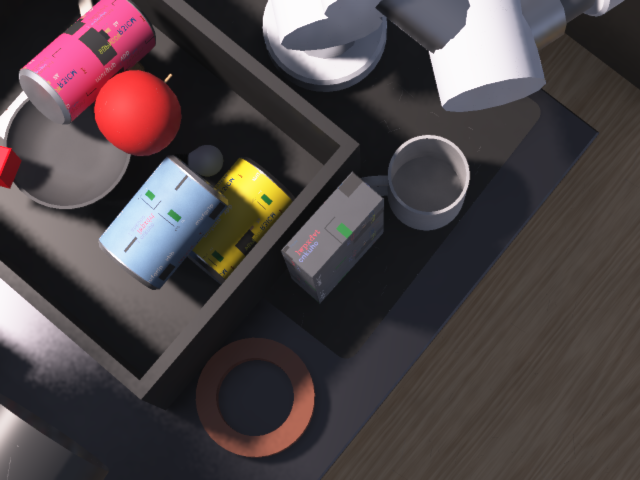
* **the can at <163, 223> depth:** 1.47 m
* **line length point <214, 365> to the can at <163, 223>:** 0.17 m
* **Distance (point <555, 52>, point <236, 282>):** 1.30 m
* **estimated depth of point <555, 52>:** 2.60 m
